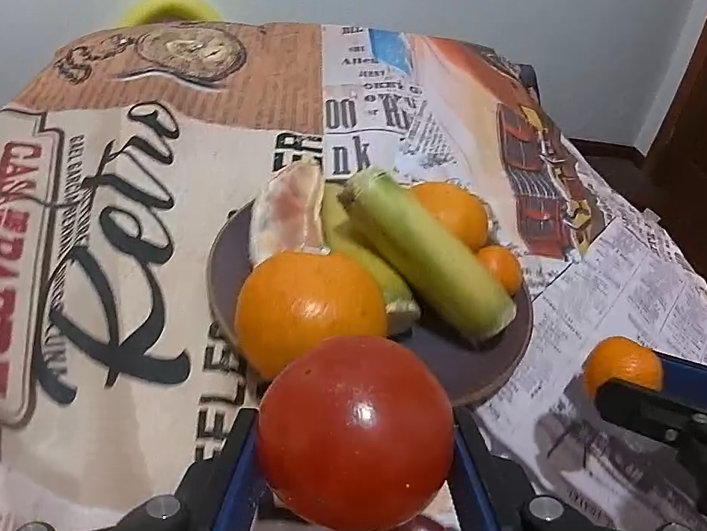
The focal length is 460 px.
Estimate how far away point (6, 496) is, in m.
0.138
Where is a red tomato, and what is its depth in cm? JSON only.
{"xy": [354, 426], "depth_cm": 9.8}
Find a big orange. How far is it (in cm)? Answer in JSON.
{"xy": [295, 301], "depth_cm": 18.1}
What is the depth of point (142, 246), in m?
0.263
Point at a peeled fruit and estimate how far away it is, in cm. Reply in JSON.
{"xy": [287, 213], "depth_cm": 26.5}
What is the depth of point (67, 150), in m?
0.316
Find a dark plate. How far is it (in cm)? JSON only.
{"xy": [470, 375], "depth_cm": 23.2}
